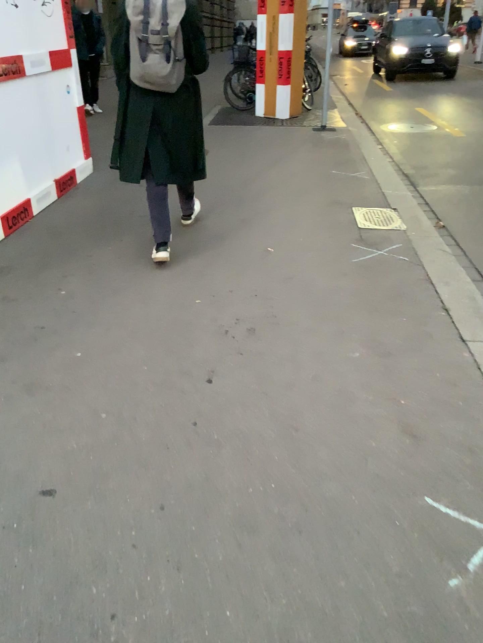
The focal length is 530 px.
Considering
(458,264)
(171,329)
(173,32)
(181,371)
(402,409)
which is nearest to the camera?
(402,409)

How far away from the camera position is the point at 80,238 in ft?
12.7

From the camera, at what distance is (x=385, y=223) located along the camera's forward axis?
4.20 meters

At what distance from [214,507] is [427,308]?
1.80 meters

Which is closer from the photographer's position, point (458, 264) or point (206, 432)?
point (206, 432)

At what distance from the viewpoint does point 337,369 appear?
7.87 feet

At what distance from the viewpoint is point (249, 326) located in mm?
2732

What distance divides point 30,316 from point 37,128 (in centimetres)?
214

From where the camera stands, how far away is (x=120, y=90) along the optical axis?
10.4ft

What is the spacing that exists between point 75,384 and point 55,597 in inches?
39.1

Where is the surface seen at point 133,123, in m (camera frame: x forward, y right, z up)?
(3.17, -0.64, 1.14)

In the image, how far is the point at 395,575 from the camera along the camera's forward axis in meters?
1.49

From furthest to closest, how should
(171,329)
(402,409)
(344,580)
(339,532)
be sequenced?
(171,329)
(402,409)
(339,532)
(344,580)

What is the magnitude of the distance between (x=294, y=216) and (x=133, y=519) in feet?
10.4

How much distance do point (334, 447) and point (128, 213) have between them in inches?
120

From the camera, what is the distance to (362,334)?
8.81 feet

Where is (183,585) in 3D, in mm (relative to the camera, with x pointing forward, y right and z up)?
(1455, -155, -740)

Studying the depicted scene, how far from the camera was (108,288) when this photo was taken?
3131 millimetres

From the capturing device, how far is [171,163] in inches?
131

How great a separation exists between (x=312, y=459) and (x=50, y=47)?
4240mm

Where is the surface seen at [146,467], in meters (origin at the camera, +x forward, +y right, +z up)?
(1.85, -0.33, -0.53)

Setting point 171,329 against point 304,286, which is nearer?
point 171,329
